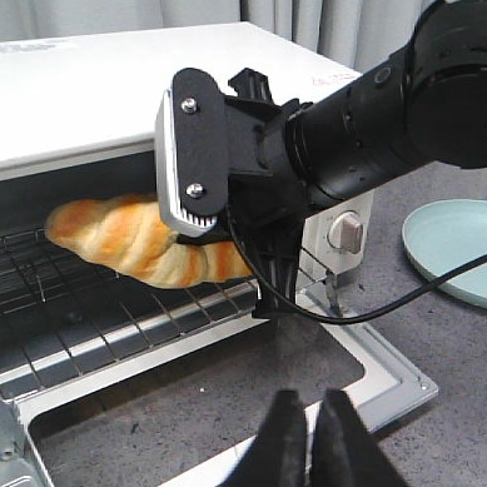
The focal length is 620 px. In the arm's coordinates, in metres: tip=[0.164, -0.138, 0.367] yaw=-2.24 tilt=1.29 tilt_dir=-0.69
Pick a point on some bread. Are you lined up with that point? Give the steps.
Bread: at (119, 233)
Going straight down, the gripper lands: below the image
Offset right in the image ≈ -0.111 m
Offset up in the image ≈ 0.266 m
Image right, in the arm's axes = (cos(yaw), sin(yaw)) = (cos(-2.24), sin(-2.24)) = (-0.620, -0.784)
Image up, in the arm's axes = (-sin(yaw), cos(yaw)) = (0.784, -0.620)
Move = offset right × image right + offset up × image up = -0.111 × (-0.620, -0.784) + 0.266 × (0.784, -0.620) = (0.277, -0.078) m
Target = tip + move = (0.164, -0.138) + (0.277, -0.078) = (0.441, -0.216) m
Length of the move = √(0.277² + (-0.078)²) = 0.288 m
Lined up (within 0.02 m)? 0.288 ≥ 0.02, so no
